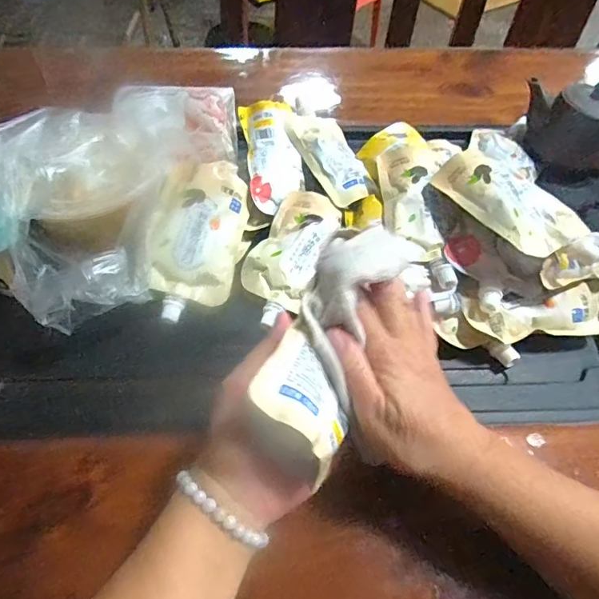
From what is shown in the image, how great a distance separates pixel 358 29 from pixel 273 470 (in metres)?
1.060

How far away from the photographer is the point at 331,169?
490 millimetres

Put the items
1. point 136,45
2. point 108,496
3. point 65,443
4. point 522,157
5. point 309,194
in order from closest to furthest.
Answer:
point 108,496 → point 65,443 → point 309,194 → point 522,157 → point 136,45

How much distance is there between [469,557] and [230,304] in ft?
0.904

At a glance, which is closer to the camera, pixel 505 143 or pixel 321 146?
pixel 321 146

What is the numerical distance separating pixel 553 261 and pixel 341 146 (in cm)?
24.2

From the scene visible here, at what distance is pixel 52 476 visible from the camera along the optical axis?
12.51 inches

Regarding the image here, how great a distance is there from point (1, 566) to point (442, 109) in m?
0.688

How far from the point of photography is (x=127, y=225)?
0.416 m

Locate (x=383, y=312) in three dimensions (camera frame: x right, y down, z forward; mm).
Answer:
(56, 9, 319)

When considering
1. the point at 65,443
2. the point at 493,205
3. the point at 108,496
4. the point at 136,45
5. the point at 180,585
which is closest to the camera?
the point at 180,585

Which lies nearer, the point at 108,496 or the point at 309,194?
the point at 108,496

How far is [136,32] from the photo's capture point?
138.4cm

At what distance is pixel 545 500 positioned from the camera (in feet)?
0.871

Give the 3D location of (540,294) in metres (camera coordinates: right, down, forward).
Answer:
(0.213, -0.003, 0.431)

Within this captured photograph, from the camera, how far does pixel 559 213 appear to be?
0.422m

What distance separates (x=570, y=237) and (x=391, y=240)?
0.143m

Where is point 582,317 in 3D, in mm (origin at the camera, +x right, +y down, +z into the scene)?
(249, 17, 430)

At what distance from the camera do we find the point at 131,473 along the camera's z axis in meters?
0.316

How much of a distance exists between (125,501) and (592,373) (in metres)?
0.399

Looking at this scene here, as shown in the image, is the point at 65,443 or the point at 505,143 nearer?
the point at 65,443

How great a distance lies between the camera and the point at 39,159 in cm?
41.9

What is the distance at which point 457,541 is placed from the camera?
31.8cm
